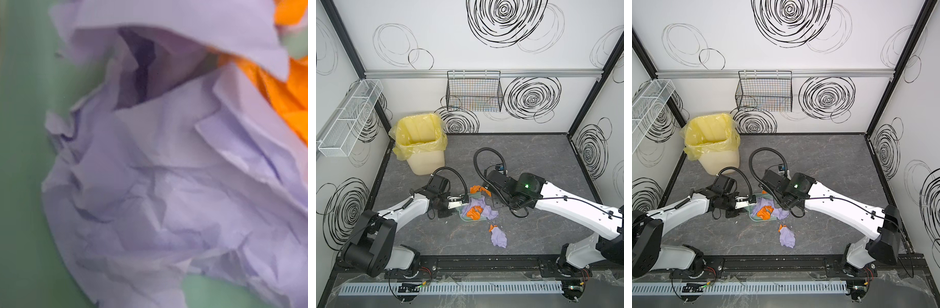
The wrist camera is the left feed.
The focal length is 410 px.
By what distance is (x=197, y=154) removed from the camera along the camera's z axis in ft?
0.349

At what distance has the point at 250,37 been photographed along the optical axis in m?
0.078

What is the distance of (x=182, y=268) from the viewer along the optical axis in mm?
116

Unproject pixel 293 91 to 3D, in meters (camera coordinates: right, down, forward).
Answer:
(0.035, -0.014, 0.099)

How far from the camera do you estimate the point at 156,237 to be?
120 millimetres

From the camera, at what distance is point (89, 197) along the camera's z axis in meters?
0.128

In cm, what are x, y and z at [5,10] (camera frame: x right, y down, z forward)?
(-4.0, -3.7, 13.7)

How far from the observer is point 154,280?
0.389 ft

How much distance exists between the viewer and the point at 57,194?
0.133 meters

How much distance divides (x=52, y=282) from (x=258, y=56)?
8.5cm

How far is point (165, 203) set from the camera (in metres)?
0.118

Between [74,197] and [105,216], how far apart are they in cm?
1.1

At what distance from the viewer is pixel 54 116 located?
14.1 centimetres

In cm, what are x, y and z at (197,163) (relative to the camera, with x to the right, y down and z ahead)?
(1.2, 0.3, 10.8)

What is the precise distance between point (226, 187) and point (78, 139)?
0.048 m
